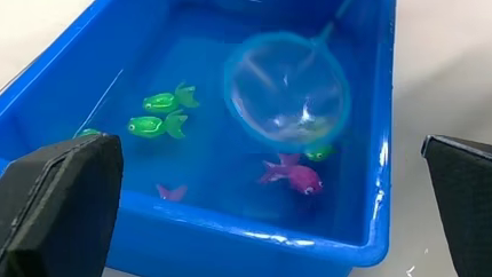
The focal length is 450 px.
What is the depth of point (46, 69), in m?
0.229
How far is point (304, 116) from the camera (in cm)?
28.0
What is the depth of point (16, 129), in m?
0.220
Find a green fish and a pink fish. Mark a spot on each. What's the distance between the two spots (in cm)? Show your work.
Green fish: at (144, 126), depth ~ 27.8 cm
Pink fish: at (304, 180), depth ~ 25.6 cm
Gap across the image ~ 10.2 cm
Depth gap = 27.8 - 25.6 = 2.2 cm
Total distance = sqrt(gap across the image**2 + depth gap**2) = sqrt(10.2**2 + 2.2**2) = 10.4 cm
